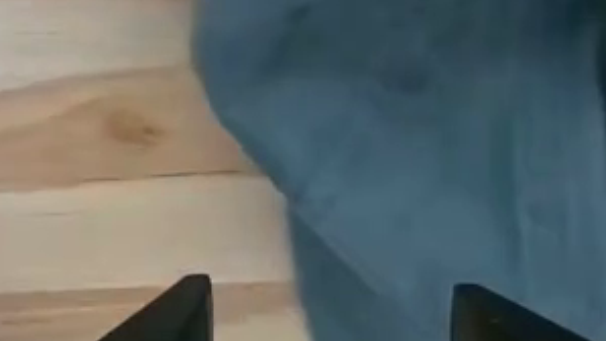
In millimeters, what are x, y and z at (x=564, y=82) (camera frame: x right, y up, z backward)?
(88, 30, -227)

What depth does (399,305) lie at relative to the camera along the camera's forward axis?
0.840 feet

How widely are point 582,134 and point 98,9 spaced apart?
18.0 cm

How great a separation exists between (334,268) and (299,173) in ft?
0.218

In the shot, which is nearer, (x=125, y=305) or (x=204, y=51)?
(x=204, y=51)

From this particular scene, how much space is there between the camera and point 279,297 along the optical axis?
0.990 ft

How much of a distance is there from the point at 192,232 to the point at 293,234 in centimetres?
4.4

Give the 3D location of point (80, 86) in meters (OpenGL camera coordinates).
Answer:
(-0.087, 0.033, -0.256)

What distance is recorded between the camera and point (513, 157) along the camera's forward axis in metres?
0.231

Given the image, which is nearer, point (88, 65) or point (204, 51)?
point (204, 51)

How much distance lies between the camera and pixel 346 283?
0.273m

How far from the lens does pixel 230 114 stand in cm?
21.0

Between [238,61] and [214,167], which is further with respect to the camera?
[214,167]

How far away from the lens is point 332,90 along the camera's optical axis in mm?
214

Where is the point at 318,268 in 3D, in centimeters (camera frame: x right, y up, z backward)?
(0.6, -4.2, -27.8)

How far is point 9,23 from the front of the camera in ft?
0.802

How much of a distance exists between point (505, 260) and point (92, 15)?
17.9 cm

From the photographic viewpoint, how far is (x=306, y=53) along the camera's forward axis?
0.681ft

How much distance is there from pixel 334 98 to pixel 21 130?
132 millimetres

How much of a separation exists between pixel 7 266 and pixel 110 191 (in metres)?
0.061

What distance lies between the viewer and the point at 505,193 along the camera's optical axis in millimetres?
235
